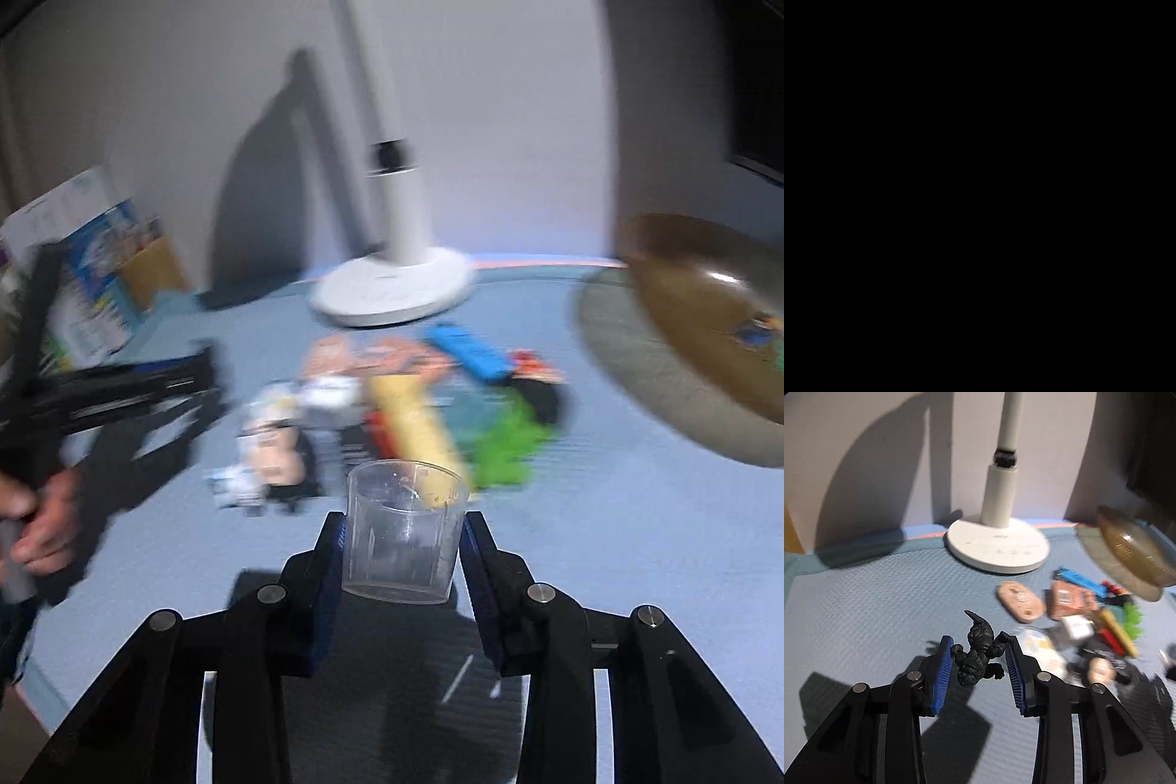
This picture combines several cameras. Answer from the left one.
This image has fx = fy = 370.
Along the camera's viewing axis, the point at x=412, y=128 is 317 millimetres out.
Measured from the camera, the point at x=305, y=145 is 356 millimetres away.
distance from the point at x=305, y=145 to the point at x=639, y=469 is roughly 443 millimetres
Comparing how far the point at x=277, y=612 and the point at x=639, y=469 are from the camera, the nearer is the point at x=277, y=612.
